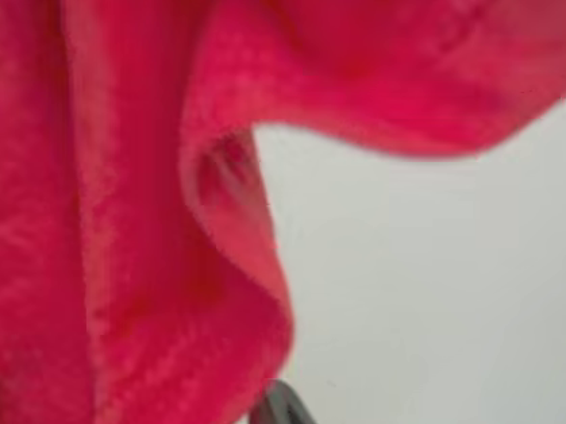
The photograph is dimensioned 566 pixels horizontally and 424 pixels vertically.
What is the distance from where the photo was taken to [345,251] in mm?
592

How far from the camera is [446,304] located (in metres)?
0.573

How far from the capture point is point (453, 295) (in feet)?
1.865

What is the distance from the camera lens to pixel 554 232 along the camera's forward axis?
519 mm

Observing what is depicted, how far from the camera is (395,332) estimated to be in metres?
0.603

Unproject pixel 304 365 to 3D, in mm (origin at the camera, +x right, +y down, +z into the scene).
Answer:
(22, 149, 655)

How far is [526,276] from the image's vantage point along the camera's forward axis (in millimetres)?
539

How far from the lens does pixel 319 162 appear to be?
0.571 meters

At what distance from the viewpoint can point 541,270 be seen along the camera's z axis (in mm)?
533

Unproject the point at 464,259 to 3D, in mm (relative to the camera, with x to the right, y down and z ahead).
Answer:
(136, 39, 554)

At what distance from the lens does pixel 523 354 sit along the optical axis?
0.563 meters

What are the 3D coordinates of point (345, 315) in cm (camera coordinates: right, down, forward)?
(5.5, 9.3, 61.7)
